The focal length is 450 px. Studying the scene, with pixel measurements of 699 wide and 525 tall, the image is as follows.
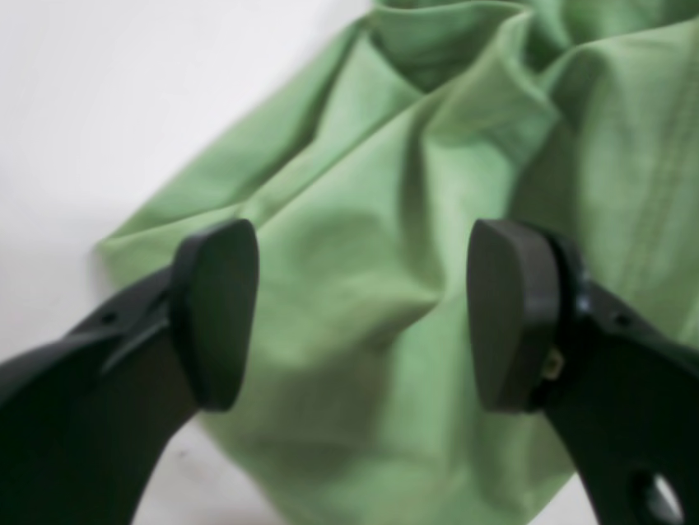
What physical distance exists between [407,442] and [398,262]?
7.1cm

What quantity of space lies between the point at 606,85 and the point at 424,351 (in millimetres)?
123

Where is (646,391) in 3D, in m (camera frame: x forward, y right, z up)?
(0.063, 0.044, -0.019)

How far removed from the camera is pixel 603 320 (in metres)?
0.07

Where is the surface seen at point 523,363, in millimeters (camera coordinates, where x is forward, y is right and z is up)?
(82, 33, -19)

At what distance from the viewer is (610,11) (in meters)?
0.18

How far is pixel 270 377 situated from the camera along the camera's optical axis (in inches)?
6.82

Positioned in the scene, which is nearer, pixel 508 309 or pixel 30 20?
pixel 508 309

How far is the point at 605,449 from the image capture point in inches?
2.84

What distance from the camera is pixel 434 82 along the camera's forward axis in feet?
0.61

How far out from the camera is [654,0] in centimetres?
18.1

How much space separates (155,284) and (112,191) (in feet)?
0.34

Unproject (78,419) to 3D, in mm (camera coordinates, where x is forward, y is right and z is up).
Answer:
(67, -39, -23)

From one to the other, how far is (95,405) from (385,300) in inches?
4.74

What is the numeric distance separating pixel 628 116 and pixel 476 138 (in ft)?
0.19

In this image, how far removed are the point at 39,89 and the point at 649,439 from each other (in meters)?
0.22

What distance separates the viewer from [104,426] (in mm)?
71

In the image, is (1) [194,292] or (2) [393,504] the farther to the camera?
(2) [393,504]

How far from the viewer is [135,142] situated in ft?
0.58

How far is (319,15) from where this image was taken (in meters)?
0.18

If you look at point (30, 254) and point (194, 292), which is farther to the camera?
point (30, 254)
